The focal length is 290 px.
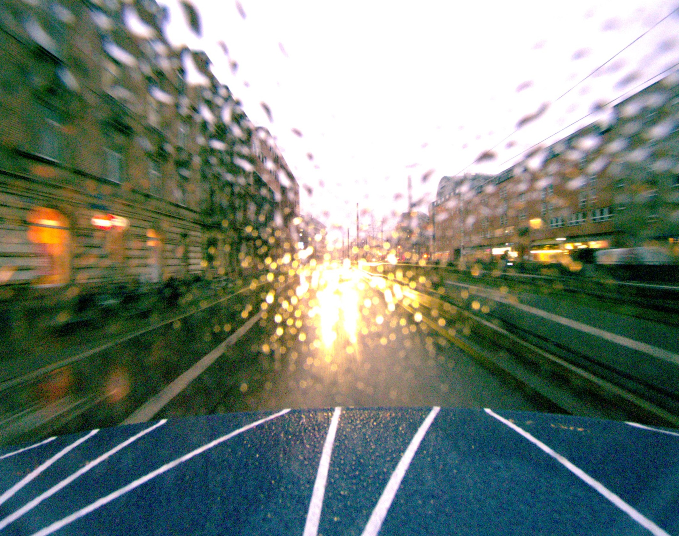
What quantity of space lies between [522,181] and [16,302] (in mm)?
65617

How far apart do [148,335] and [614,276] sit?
65.3 feet

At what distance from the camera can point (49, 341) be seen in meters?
6.55

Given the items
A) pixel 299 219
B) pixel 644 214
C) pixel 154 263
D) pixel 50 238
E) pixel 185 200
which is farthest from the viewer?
pixel 299 219

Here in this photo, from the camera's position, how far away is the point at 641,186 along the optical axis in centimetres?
3202

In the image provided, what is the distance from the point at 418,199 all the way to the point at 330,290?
8.56 meters

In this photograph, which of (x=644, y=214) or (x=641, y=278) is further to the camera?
(x=644, y=214)

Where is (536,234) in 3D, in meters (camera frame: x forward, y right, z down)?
(50.40, 34.10, -5.83)

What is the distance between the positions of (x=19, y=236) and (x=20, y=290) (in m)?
1.78

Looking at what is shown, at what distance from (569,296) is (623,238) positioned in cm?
3463

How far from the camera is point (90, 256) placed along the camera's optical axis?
39.8ft

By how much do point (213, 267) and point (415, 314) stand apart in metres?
20.6

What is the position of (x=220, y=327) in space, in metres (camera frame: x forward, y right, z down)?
(7.83, -3.20, 1.59)

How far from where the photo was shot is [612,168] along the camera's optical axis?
3600 centimetres

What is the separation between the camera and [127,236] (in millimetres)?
14233

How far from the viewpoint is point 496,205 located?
63.0 metres

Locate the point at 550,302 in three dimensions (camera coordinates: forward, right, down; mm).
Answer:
(10686, 7720, 1255)

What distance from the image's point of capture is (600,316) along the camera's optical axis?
323 inches

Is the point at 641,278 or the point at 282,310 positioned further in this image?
the point at 641,278

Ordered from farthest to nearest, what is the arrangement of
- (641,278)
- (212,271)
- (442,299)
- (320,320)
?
(212,271)
(641,278)
(320,320)
(442,299)

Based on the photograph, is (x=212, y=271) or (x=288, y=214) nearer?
(x=212, y=271)

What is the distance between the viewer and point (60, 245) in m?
11.5

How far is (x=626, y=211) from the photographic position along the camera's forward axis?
33.7m
